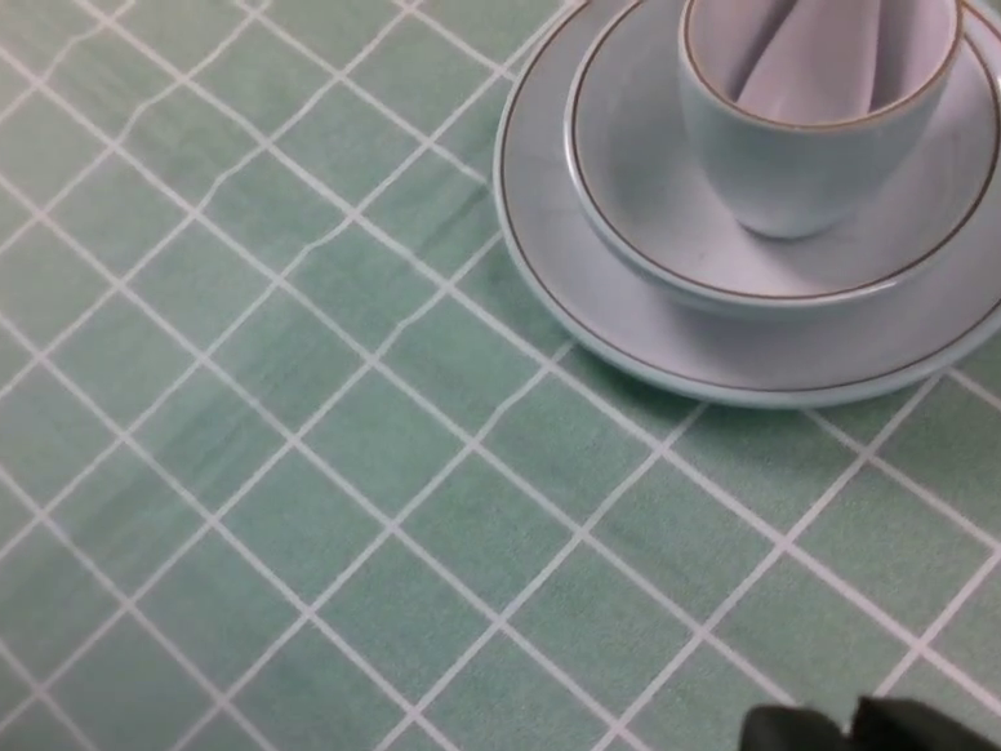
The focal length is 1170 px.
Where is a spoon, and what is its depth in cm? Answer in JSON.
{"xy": [810, 81], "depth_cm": 34.7}
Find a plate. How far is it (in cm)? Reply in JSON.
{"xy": [839, 356], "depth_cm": 36.4}
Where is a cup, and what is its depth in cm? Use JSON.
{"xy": [792, 172], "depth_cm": 32.5}
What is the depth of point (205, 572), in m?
0.391
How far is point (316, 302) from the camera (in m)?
0.420
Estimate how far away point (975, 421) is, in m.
0.370
